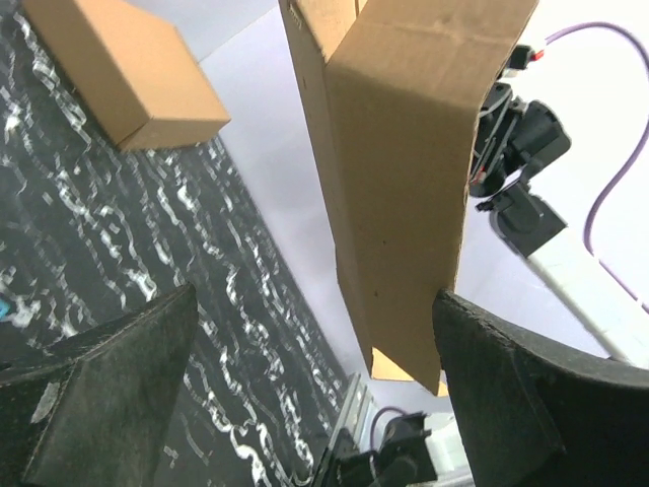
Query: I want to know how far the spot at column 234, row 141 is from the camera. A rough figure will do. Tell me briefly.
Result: Depth: 84 cm.
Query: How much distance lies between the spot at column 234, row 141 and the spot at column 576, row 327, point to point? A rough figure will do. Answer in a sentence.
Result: I'd say 76 cm.
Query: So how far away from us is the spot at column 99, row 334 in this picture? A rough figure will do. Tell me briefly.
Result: Approximately 10 cm.
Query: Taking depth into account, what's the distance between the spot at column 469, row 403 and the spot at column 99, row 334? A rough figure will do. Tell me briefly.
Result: Best guess: 10 cm.
